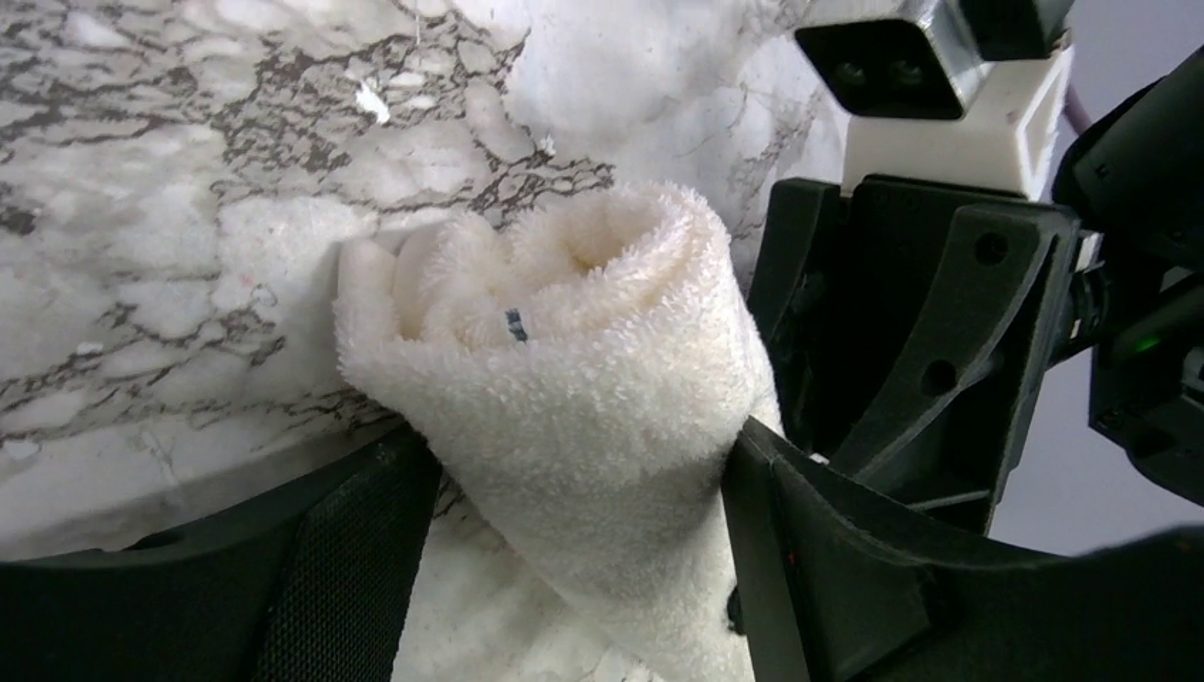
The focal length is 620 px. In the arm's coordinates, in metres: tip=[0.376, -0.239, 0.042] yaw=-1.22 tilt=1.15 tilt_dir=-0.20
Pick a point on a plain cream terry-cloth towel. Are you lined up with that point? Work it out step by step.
Plain cream terry-cloth towel: at (554, 340)
Where the gripper would land if it went straight down: (577, 425)
Error right in the image: about -0.031 m
Error up in the image: about 0.019 m
Image right, in the arm's axes = (cos(yaw), sin(yaw)) = (cos(-1.22), sin(-1.22)) = (0.344, -0.939)
Image up, in the arm's axes = (-sin(yaw), cos(yaw)) = (0.939, 0.344)
Move = error right * image right + error up * image up = -0.031 * (0.344, -0.939) + 0.019 * (0.939, 0.344) = (0.007, 0.036) m
Target = tip + move = (0.376, -0.239) + (0.007, 0.036) = (0.383, -0.203) m
Distance to move = sqrt(0.007^2 + 0.036^2) = 0.037 m
Lined up (within 0.02 m)? 0.037 >= 0.02, so no
